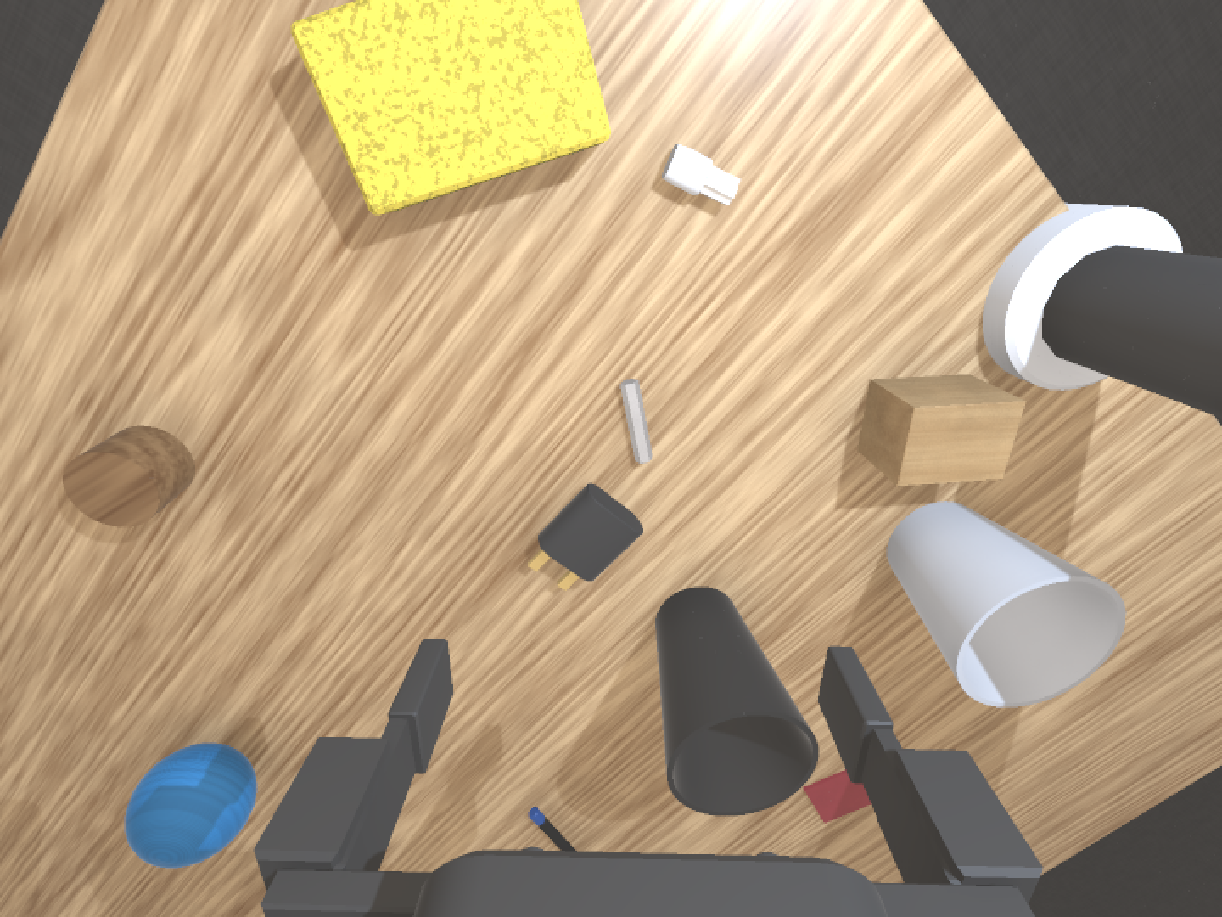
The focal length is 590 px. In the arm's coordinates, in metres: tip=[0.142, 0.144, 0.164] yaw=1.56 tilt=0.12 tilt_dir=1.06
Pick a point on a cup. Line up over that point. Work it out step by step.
Cup: pixel (722, 688)
Going straight down, the gripper lands at: (591, 409)
Error right in the image: about 0.058 m
Error up in the image: about -0.111 m
Image right, in the arm's axes = (cos(yaw), sin(yaw)) = (cos(1.56), sin(1.56)) = (0.011, 1.000)
Image up, in the arm's axes = (-sin(yaw), cos(yaw)) = (-1.000, 0.011)
Move = error right * image right + error up * image up = 0.058 * (0.011, 1.000) + (-0.111) * (-1.000, 0.011) = (0.112, 0.057) m
Goal = tip + move = (0.142, 0.144) + (0.112, 0.057) = (0.254, 0.201) m
Length of the move = sqrt(0.112^2 + 0.057^2) = 0.126 m
Lined up before moving (within 0.02 m)? 0.126 >= 0.02, so no
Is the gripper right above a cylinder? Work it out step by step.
Cylinder: pixel (129, 476)
Going straight down, the gripper lands at: (591, 409)
Error right in the image: about -0.215 m
Error up in the image: about -0.017 m
Image right, in the arm's axes = (cos(yaw), sin(yaw)) = (cos(1.56), sin(1.56)) = (0.011, 1.000)
Image up, in the arm's axes = (-sin(yaw), cos(yaw)) = (-1.000, 0.011)
Move = error right * image right + error up * image up = -0.215 * (0.011, 1.000) + (-0.017) * (-1.000, 0.011) = (0.015, -0.215) m
Goal = tip + move = (0.142, 0.144) + (0.015, -0.215) = (0.157, -0.071) m
Length of the move = sqrt(0.015^2 + (-0.215)^2) = 0.216 m
Lined up (within 0.02 m)? 0.216 >= 0.02, so no
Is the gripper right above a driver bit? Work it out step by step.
Driver bit: pixel (637, 420)
Going straight down, the gripper lands at: (591, 409)
Error right in the image: about 0.024 m
Error up in the image: about -0.004 m
Image right, in the arm's axes = (cos(yaw), sin(yaw)) = (cos(1.56), sin(1.56)) = (0.011, 1.000)
Image up, in the arm's axes = (-sin(yaw), cos(yaw)) = (-1.000, 0.011)
Move = error right * image right + error up * image up = 0.024 * (0.011, 1.000) + (-0.004) * (-1.000, 0.011) = (0.004, 0.024) m
Goal = tip + move = (0.142, 0.144) + (0.004, 0.024) = (0.146, 0.168) m
Length of the move = sqrt(0.004^2 + 0.024^2) = 0.024 m
Lined up (within 0.02 m)? 0.024 >= 0.02, so no
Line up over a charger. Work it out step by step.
Charger: pixel (588, 535)
Going straight down, the gripper lands at: (591, 409)
Error right in the image: about -0.002 m
Error up in the image: about -0.065 m
Image right, in the arm's axes = (cos(yaw), sin(yaw)) = (cos(1.56), sin(1.56)) = (0.011, 1.000)
Image up, in the arm's axes = (-sin(yaw), cos(yaw)) = (-1.000, 0.011)
Move = error right * image right + error up * image up = -0.002 * (0.011, 1.000) + (-0.065) * (-1.000, 0.011) = (0.065, -0.003) m
Goal = tip + move = (0.142, 0.144) + (0.065, -0.003) = (0.207, 0.141) m
Length of the move = sqrt(0.065^2 + (-0.003)^2) = 0.065 m
Lined up before moving (within 0.02 m)? 0.065 >= 0.02, so no
